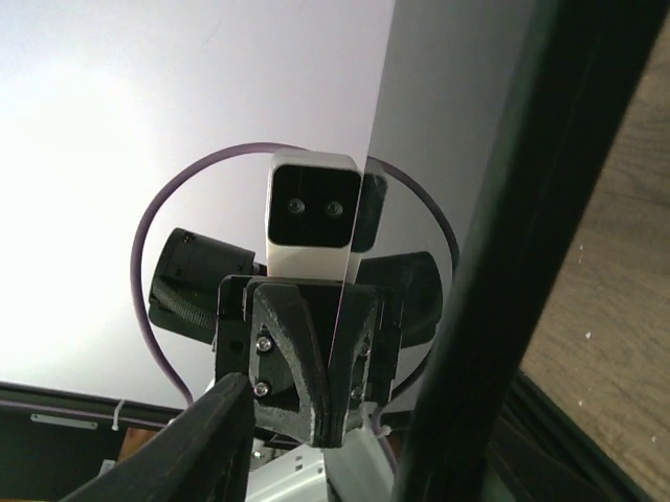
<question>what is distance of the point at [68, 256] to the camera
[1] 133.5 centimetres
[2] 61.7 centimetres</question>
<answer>2</answer>
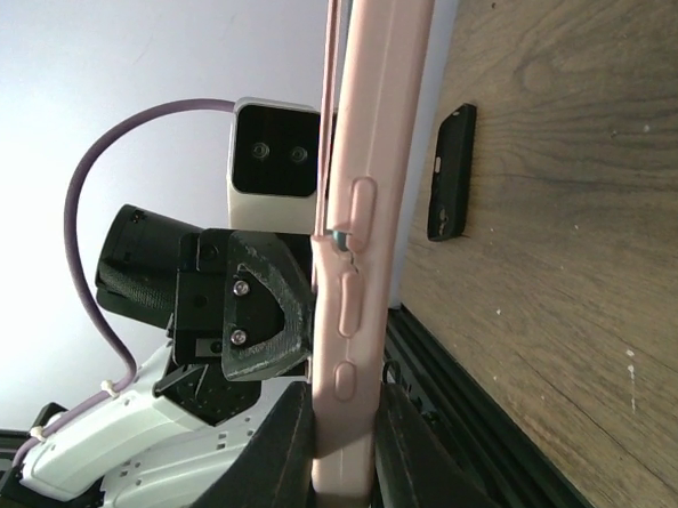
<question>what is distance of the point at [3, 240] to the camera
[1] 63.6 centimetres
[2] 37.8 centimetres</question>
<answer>1</answer>
